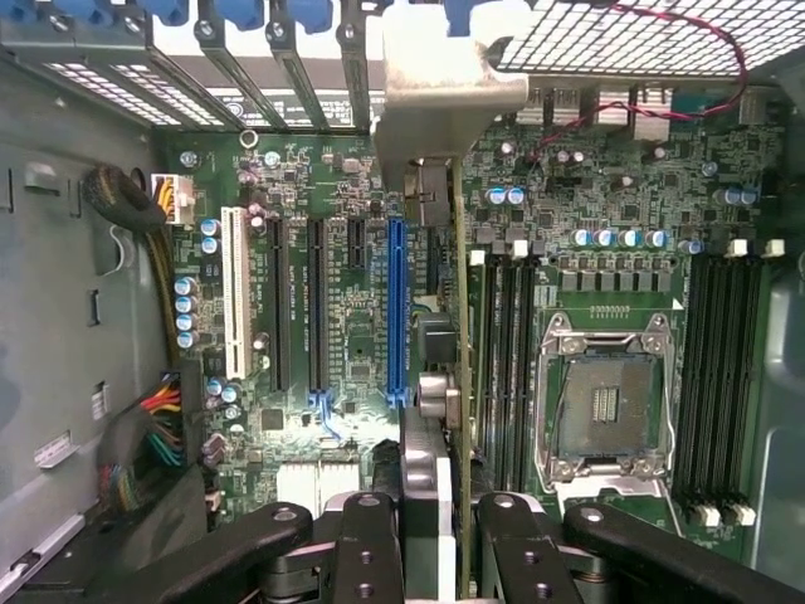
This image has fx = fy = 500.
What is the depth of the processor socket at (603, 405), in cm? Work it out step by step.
Physical span ≈ 8.1 cm
Edges: (603, 477), (605, 332)
Span in pixels = √((605 − 603)² + (477 − 332)²) = 145 px
Depth = focal length × physical span ÷ span in pixels = 500 × 8.1 ÷ 145 = 27.9 cm
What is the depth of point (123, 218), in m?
0.19
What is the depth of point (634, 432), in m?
0.28
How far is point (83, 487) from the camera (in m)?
0.19
